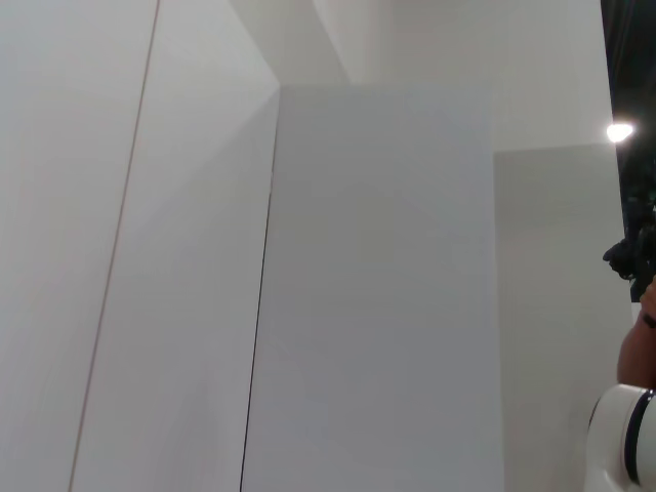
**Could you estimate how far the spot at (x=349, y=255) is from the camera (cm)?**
about 107.4 centimeters

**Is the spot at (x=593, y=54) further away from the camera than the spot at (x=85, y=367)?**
yes

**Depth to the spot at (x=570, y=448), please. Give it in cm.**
about 182.9 centimeters

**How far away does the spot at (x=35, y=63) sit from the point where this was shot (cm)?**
about 59.5 centimeters

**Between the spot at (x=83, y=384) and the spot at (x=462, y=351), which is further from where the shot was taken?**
the spot at (x=462, y=351)

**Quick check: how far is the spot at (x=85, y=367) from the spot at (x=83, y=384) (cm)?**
about 1.7 centimeters

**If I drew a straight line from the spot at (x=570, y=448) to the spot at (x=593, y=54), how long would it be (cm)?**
about 132.9 centimeters

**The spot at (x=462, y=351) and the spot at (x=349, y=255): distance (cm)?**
about 24.7 centimeters

